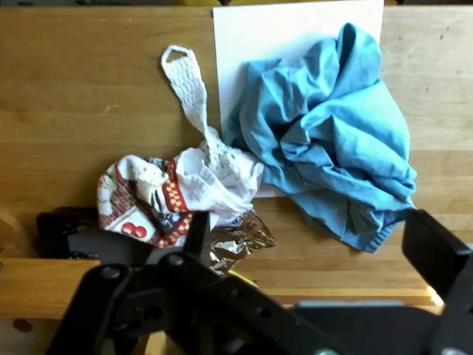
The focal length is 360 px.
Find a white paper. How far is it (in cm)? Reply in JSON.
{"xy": [262, 31], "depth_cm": 48.1}
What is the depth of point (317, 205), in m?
0.554
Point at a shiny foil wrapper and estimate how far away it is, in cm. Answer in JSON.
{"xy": [238, 238], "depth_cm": 61.5}
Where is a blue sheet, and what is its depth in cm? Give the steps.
Position in the image: (317, 121)
Edges: (264, 175), (404, 120)
Apparent span = sqrt((404 - 264)^2 + (175 - 120)^2) = 150 px
True span: about 19.8 cm
Depth = focal length * true span / apparent span = 360 * 19.8 / 150 = 47.5 cm
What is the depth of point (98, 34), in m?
0.488
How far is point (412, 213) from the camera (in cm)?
15.4
